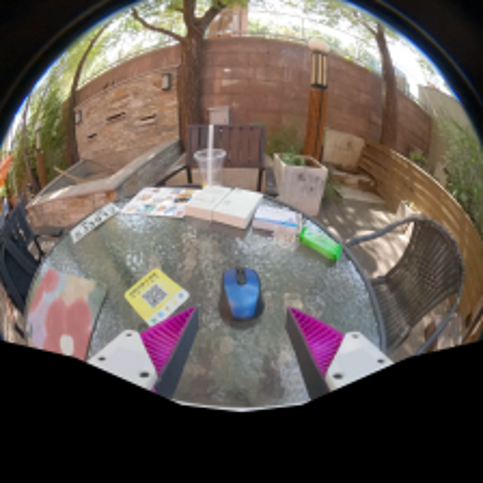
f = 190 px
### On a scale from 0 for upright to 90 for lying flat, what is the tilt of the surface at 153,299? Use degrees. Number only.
89

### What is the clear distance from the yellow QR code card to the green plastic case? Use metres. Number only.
0.235

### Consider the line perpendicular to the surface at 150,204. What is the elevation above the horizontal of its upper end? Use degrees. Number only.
89

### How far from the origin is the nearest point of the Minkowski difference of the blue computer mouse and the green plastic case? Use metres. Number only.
0.139

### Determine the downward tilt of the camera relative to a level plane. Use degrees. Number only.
41

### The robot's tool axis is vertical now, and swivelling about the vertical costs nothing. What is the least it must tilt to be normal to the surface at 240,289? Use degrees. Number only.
4

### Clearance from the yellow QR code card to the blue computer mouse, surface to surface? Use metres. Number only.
0.051

